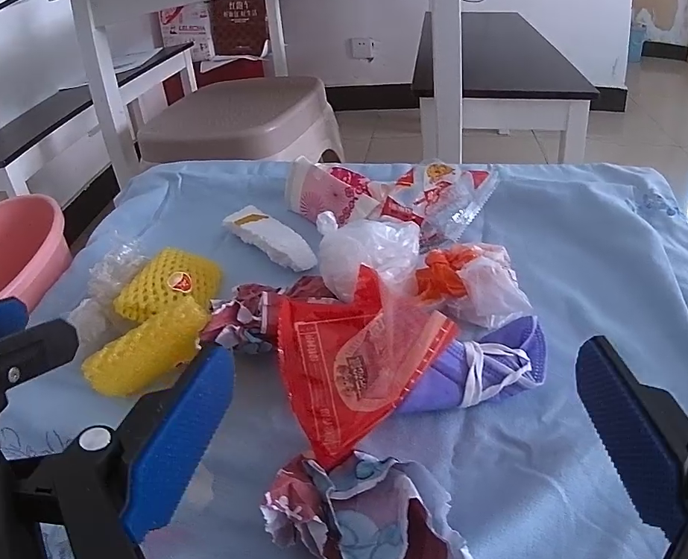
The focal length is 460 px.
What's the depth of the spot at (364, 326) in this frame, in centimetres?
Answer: 25.2 centimetres
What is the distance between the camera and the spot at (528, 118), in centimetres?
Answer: 68.1 centimetres
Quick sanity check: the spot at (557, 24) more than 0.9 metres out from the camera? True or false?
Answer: True
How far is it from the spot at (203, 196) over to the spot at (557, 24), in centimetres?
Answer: 169.4 centimetres
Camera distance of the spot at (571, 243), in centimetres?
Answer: 31.0 centimetres
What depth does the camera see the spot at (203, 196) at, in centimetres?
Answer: 41.8 centimetres
